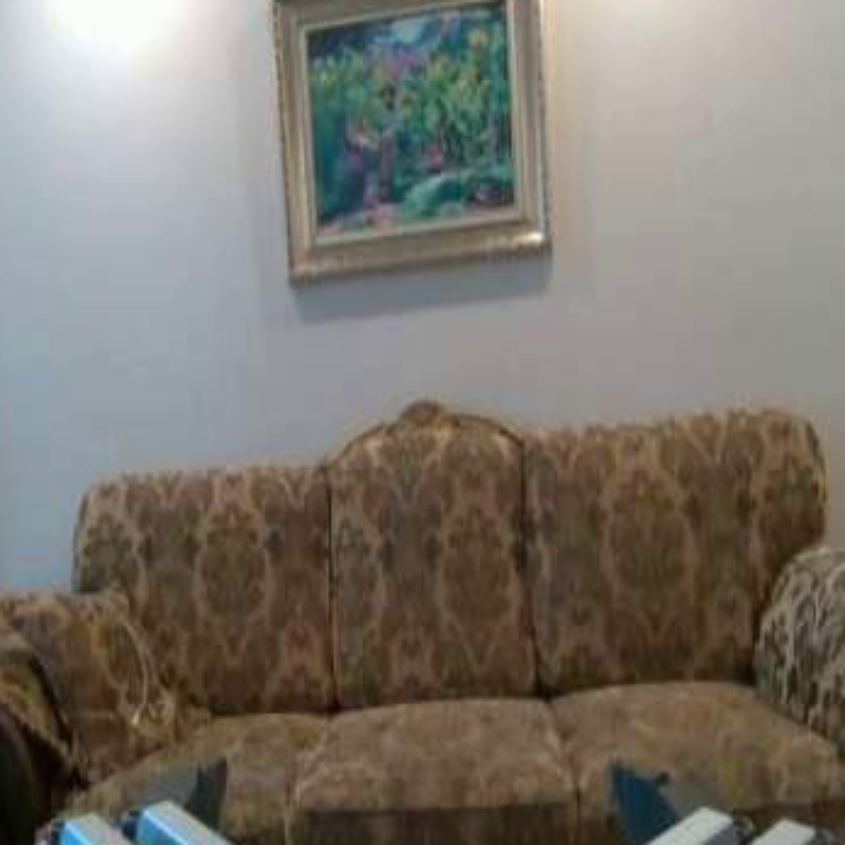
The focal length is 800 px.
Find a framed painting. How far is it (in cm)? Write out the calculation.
Position in the image: (412, 110)
Opposite edges: (284, 123), (544, 106)
Apparent size = sqrt((544 - 284)^2 + (123 - 106)^2) = 261 px
True size ≈ 77.0 cm
Depth = focal length * true size / apparent size = 800 * 77.0 / 261 = 236.0 cm
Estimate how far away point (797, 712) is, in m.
1.671
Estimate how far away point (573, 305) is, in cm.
231.6
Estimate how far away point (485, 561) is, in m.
2.088
